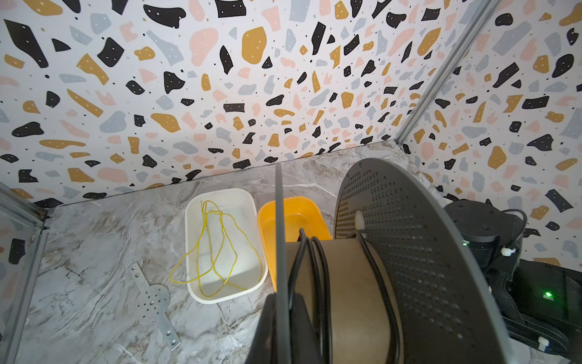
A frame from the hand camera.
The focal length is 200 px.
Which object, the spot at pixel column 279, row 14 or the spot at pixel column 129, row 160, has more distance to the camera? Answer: the spot at pixel column 129, row 160
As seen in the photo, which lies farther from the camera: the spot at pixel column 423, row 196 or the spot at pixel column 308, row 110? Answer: the spot at pixel column 308, row 110
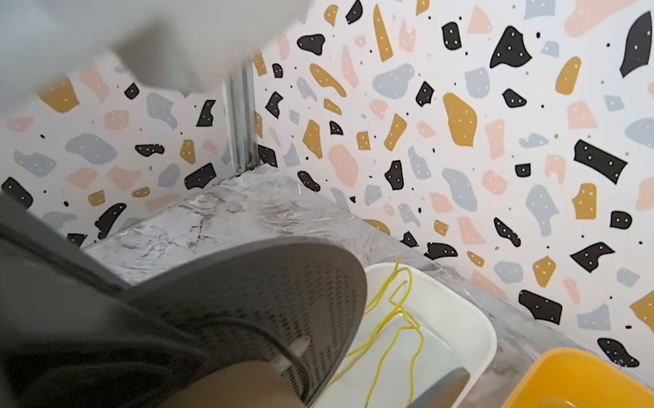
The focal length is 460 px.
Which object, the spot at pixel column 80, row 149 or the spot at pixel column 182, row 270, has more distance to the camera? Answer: the spot at pixel column 80, row 149
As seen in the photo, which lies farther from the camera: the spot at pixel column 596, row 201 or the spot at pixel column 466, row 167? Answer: the spot at pixel column 466, row 167
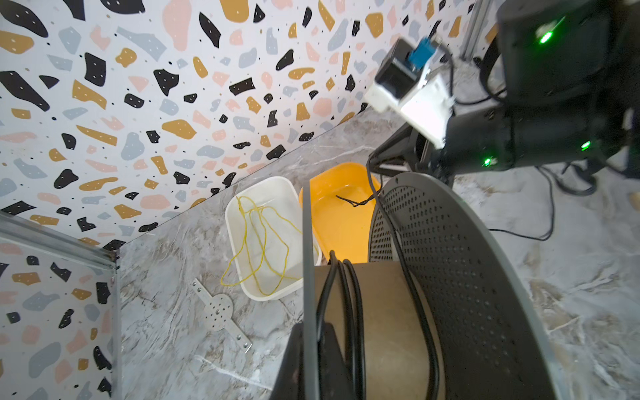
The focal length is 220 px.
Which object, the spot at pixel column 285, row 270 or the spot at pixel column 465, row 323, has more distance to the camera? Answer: the spot at pixel column 285, row 270
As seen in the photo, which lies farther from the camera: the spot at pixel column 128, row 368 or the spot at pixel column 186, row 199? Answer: the spot at pixel column 186, row 199
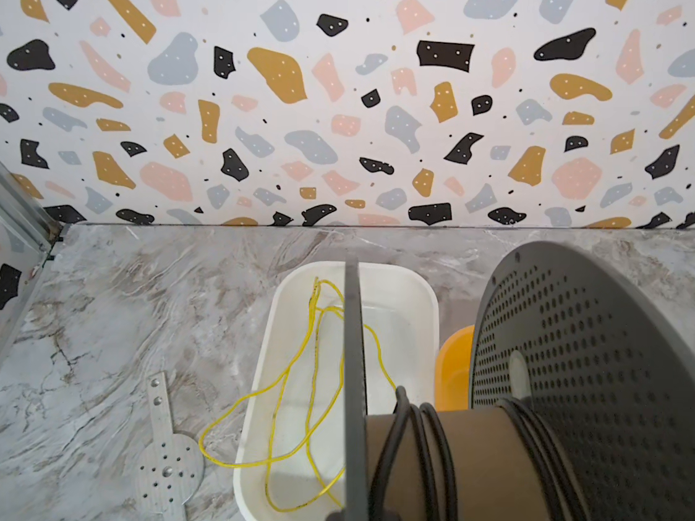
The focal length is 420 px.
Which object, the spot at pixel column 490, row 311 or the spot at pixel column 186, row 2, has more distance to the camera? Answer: the spot at pixel column 186, row 2
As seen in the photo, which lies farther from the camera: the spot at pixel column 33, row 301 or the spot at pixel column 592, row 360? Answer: the spot at pixel column 33, row 301
